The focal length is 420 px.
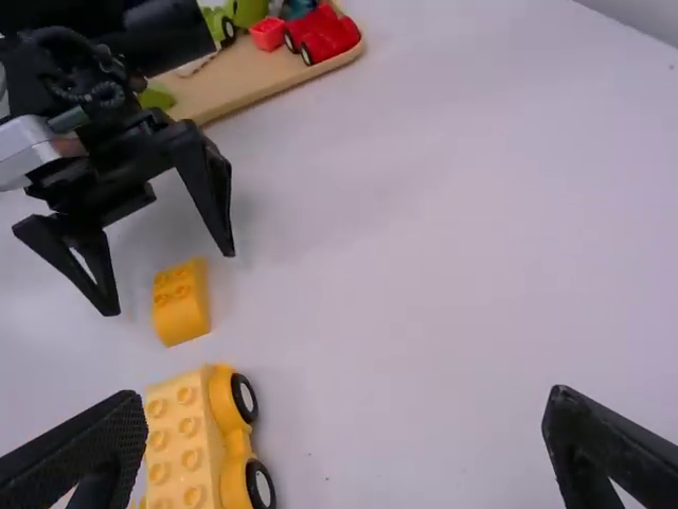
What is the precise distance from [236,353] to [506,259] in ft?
0.589

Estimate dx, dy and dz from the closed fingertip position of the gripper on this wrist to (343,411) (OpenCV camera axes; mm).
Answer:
(1, 48, 131)

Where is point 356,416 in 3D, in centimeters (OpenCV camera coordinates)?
(0.9, 8.4, 22.3)

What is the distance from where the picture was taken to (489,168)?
0.304m

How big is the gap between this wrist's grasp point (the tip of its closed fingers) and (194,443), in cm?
13.1

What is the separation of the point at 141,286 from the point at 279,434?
0.169m

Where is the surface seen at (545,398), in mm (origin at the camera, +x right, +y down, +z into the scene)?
(102, 69, 205)

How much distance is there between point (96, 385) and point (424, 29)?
1.482 ft

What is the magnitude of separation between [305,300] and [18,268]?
28.6 cm

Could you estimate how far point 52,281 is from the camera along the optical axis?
0.350m

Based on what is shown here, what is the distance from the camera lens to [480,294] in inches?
9.71

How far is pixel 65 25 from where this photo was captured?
24.9cm

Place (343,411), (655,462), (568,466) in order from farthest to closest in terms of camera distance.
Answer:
(343,411) > (568,466) > (655,462)

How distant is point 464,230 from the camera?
0.908 feet

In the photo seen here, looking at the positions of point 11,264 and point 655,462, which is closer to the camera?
point 655,462

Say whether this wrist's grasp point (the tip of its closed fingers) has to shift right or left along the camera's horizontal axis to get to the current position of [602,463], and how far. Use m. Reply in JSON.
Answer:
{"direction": "right", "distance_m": 0.047}

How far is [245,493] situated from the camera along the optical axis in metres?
0.183

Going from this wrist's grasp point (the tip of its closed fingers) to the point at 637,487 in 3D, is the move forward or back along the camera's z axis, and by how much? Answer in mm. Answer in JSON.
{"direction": "back", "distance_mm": 29}

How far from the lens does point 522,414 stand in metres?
0.204

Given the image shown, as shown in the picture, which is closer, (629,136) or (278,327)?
(278,327)

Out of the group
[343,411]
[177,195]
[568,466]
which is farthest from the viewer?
[177,195]

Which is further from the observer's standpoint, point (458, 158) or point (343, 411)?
point (458, 158)

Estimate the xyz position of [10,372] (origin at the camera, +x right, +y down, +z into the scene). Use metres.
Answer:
(-0.242, 0.083, 0.302)

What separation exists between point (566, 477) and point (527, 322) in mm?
156

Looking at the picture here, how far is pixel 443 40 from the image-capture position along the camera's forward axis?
16.61 inches

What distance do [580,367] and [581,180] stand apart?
13.4cm

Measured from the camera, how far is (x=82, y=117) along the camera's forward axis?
20.8cm
